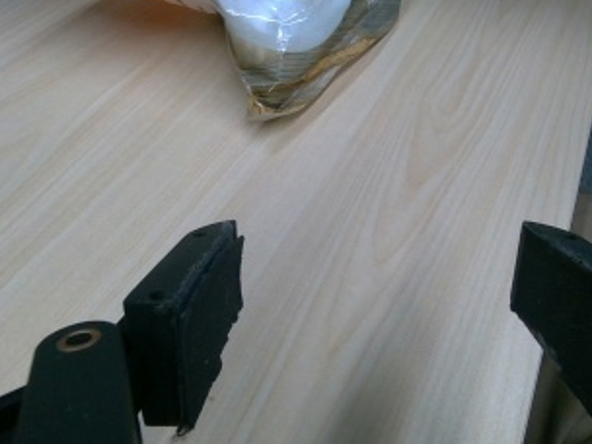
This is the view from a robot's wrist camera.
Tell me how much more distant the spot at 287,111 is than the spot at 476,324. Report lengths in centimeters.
5.4
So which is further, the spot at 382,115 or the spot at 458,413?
spot at 382,115
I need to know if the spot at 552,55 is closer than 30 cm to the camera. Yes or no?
Yes
